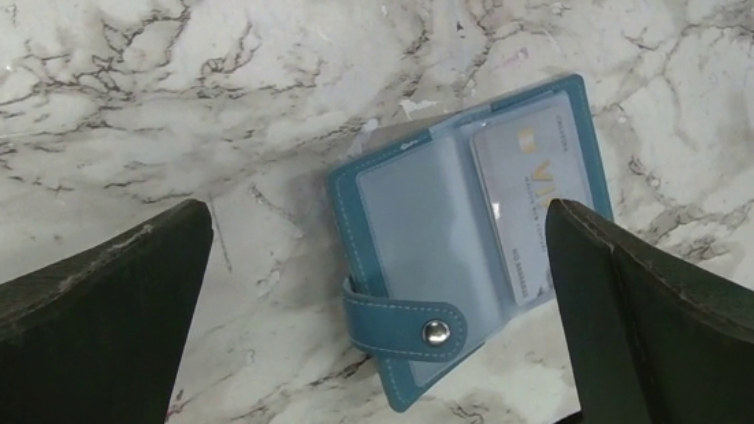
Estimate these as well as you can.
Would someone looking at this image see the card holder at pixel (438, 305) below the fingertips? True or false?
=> true
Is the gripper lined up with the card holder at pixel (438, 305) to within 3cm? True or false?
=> false
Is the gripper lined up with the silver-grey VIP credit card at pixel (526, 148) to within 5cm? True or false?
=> false
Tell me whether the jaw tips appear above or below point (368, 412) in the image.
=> above
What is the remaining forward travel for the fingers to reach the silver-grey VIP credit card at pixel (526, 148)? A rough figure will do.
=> around 9cm
